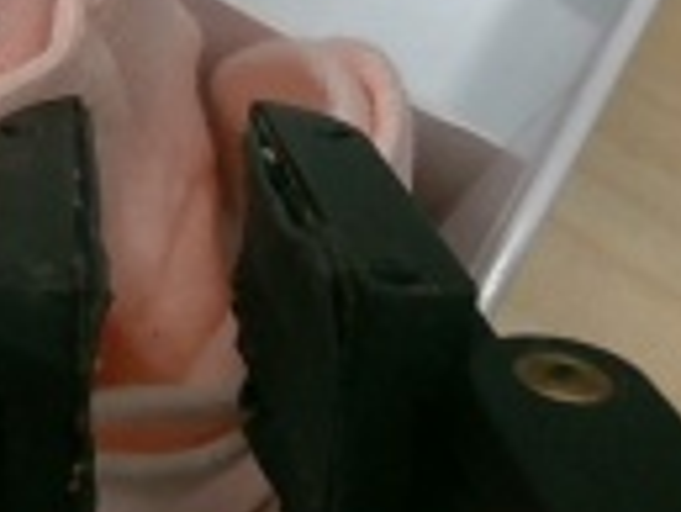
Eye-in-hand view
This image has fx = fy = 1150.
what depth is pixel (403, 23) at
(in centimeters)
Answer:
21.2 cm
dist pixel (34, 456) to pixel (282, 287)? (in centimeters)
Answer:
2.2 cm
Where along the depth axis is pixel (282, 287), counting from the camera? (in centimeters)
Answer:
8.4 cm
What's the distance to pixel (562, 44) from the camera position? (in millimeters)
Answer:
203 mm
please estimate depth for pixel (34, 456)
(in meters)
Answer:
0.072 m
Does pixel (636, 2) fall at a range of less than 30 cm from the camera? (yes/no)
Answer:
Yes
